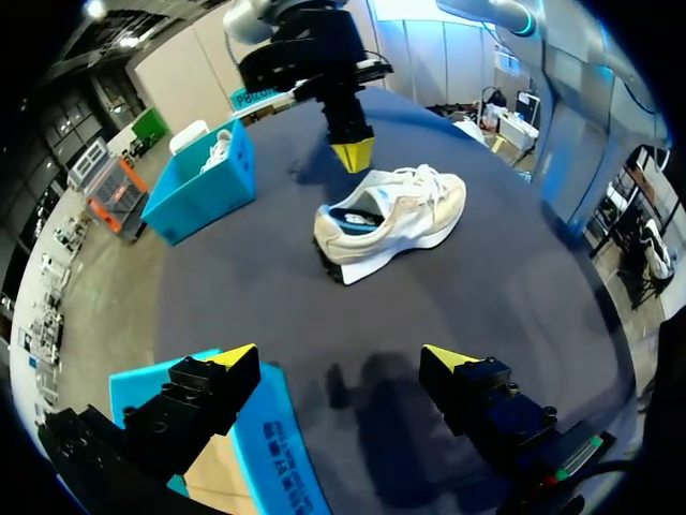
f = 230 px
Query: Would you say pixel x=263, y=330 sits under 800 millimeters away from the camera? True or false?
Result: true
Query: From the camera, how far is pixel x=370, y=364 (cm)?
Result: 28.6 centimeters
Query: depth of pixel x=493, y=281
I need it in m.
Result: 0.302 meters
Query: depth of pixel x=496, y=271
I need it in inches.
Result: 12.1 inches
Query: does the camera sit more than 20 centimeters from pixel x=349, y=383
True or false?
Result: true
